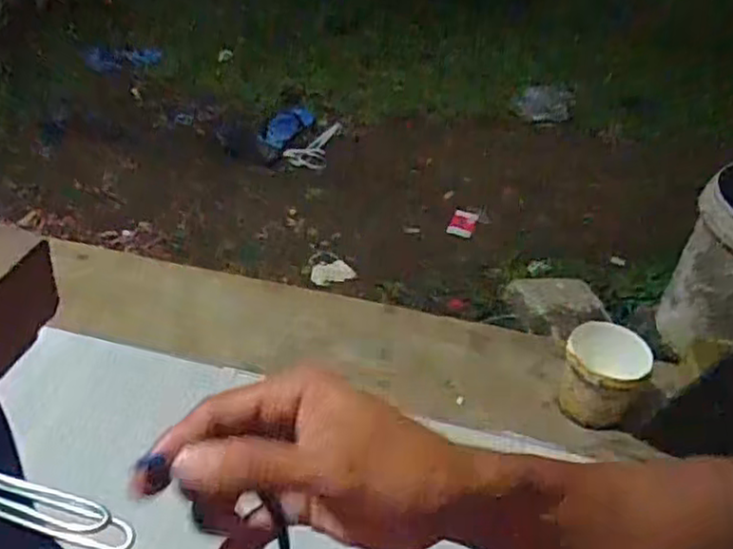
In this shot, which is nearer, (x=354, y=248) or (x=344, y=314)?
(x=344, y=314)

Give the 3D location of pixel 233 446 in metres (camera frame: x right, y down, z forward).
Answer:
(-0.048, 0.062, 0.245)

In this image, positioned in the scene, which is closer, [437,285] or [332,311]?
[332,311]

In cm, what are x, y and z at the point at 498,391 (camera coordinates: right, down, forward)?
(22.5, 20.0, 114.5)

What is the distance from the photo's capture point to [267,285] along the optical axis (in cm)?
129.6

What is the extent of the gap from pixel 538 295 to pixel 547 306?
38mm

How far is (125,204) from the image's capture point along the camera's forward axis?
5.441 ft

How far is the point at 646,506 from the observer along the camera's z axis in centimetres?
30.7

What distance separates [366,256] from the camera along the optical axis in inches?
66.26

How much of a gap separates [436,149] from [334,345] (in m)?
0.562

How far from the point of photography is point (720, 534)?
0.307 meters

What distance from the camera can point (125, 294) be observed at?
4.306 ft

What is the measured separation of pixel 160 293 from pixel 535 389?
72.8cm

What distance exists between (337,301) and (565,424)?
459 mm

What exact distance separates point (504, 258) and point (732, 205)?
1.715 feet

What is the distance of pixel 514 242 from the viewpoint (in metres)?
1.568

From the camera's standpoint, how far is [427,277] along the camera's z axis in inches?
64.33

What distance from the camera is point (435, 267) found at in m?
1.607

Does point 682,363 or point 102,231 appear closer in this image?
point 682,363

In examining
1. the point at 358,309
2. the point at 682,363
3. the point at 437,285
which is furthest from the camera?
the point at 437,285

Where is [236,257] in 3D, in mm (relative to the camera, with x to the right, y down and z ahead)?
(-341, -44, 1761)

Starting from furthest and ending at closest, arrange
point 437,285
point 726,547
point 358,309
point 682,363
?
1. point 437,285
2. point 358,309
3. point 682,363
4. point 726,547

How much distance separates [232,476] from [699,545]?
22.0cm
